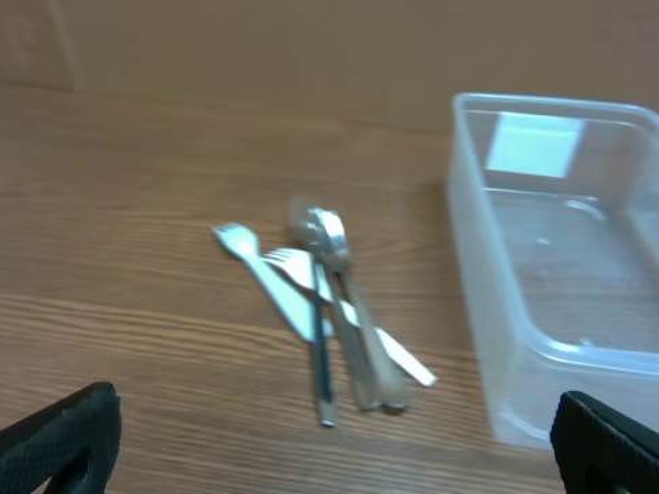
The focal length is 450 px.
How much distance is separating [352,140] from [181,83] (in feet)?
0.811

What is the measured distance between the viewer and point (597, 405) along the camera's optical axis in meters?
0.082

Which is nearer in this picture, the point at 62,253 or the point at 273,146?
the point at 62,253

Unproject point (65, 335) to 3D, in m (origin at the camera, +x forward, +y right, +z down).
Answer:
(0.303, -0.178, 0.060)

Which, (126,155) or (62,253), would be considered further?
(126,155)

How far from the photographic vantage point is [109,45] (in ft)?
1.919

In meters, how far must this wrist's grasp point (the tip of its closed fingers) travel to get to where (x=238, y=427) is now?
0.186

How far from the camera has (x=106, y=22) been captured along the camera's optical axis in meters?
0.566

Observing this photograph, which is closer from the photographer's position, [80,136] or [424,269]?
[424,269]

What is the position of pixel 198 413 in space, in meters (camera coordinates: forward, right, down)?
(0.263, -0.077, 0.098)

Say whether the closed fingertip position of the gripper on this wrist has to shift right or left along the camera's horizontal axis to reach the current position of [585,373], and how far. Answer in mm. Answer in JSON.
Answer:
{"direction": "right", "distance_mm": 111}

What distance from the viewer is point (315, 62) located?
562 millimetres

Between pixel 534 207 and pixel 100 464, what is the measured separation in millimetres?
459

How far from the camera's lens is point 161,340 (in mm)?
303

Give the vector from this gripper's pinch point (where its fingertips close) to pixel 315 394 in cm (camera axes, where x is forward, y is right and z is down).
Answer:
(18.2, -1.0, 5.8)

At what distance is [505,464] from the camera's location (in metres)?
0.247

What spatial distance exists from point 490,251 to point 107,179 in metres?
0.388

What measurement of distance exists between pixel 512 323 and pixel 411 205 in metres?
0.261

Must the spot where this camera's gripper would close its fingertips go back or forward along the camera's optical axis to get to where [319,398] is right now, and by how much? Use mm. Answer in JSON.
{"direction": "forward", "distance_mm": 177}

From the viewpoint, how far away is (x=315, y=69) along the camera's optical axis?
1.866ft

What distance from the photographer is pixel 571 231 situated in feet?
1.404

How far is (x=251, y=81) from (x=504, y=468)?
1.722 feet

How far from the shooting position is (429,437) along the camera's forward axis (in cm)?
25.8

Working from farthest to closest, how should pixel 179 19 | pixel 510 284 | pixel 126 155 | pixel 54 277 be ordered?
pixel 179 19 → pixel 126 155 → pixel 54 277 → pixel 510 284

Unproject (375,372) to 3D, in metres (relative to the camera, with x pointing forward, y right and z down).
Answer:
(0.286, 0.030, 0.081)

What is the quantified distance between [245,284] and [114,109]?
0.393 metres

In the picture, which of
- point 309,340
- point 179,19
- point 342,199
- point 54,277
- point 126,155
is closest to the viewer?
point 309,340
